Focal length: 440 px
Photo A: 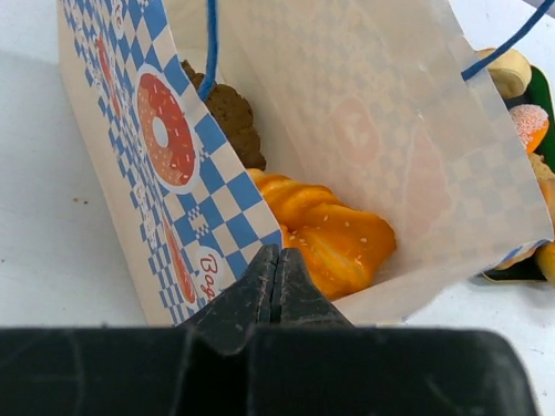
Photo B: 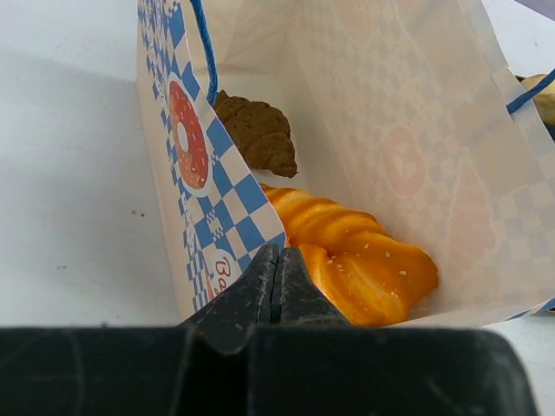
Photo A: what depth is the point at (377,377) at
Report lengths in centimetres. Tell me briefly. Its depth is about 3.2 cm.
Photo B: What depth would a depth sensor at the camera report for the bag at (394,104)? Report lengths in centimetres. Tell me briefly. Around 29.6 cm.
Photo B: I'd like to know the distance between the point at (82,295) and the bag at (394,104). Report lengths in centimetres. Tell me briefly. Best guess: 29.9 cm.
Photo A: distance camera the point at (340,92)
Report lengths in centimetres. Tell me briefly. Roughly 31.0 cm.
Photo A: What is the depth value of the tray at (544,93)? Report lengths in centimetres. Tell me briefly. It's about 61.6 cm away.
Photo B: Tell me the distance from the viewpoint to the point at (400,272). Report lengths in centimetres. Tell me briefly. About 28.2 cm from the camera.
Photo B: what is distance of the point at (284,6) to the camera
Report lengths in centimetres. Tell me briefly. About 38.6 cm from the camera.
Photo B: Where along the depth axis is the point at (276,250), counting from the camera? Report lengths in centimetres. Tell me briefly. 14.1 cm or so.
